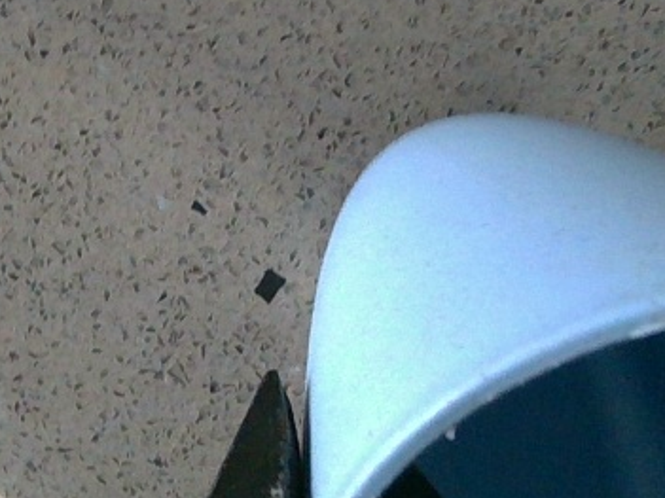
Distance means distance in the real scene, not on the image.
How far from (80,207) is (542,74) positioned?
4.58 inches

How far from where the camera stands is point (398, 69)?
0.609 ft

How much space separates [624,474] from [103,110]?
0.134 meters

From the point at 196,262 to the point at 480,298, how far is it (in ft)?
0.381

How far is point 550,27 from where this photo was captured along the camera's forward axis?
189 millimetres

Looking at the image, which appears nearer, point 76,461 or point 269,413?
point 269,413

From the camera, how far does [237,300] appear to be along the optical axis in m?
0.185

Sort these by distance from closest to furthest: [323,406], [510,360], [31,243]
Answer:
[510,360] → [323,406] → [31,243]

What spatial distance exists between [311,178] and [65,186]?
60 millimetres

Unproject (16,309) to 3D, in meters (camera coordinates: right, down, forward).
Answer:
(-0.078, 0.015, 0.179)

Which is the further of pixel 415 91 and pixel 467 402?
pixel 415 91

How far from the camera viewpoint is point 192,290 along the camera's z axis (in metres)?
0.184

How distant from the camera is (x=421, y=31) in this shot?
185 mm

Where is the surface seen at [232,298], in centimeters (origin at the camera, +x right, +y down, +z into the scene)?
(-2.5, 1.2, 18.5)

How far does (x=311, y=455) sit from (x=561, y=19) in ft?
0.471

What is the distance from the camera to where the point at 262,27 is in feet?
0.593

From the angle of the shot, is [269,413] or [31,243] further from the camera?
[31,243]

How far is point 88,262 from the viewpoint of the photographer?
0.180 metres

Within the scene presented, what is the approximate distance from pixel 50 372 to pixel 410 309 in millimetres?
127

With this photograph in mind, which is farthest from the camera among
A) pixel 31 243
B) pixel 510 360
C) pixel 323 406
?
pixel 31 243

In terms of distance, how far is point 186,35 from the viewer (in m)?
0.179

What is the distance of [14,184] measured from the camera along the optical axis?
0.177 metres

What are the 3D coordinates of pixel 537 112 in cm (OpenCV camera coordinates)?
(4.9, -3.3, 19.0)
